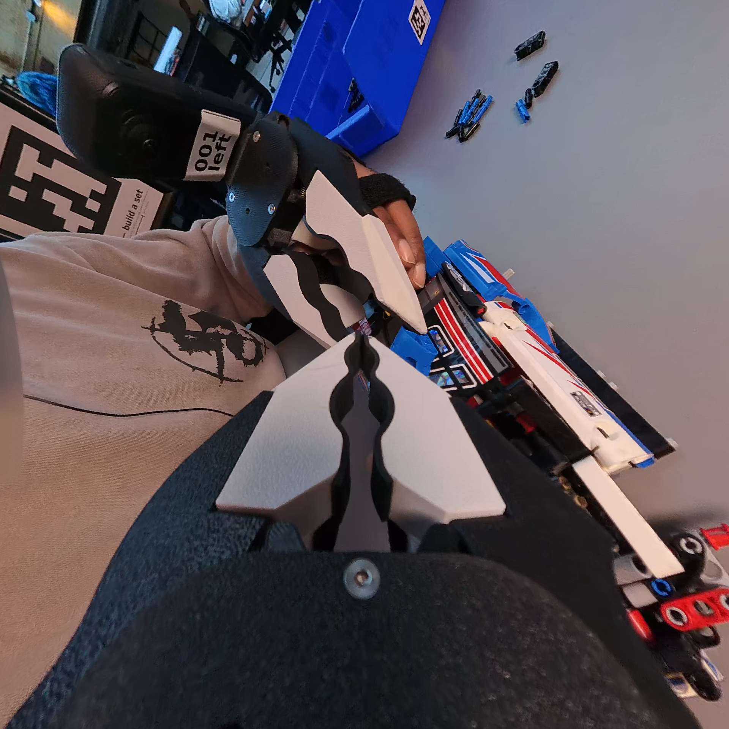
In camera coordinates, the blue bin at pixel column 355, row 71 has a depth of 0.316 m.
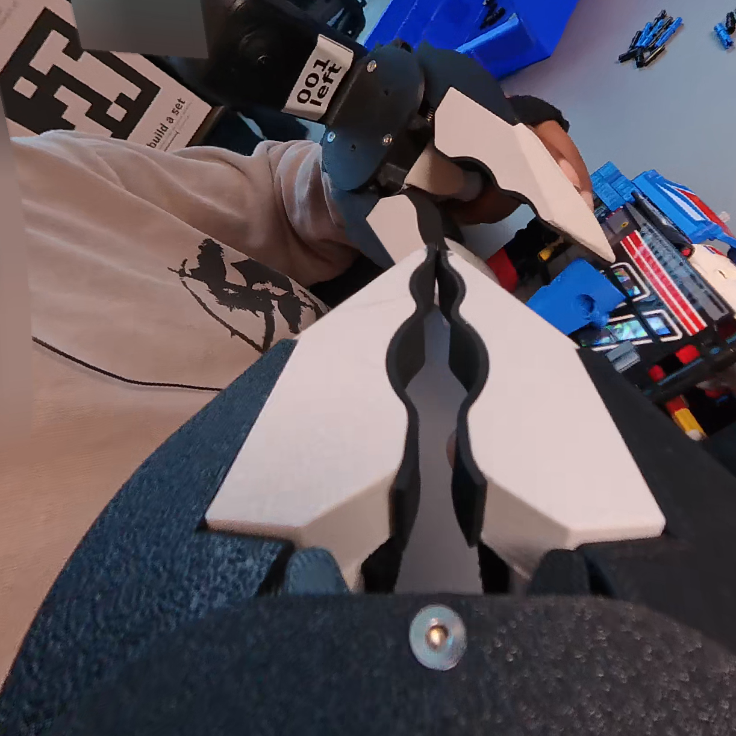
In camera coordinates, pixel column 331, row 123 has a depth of 0.242 m.
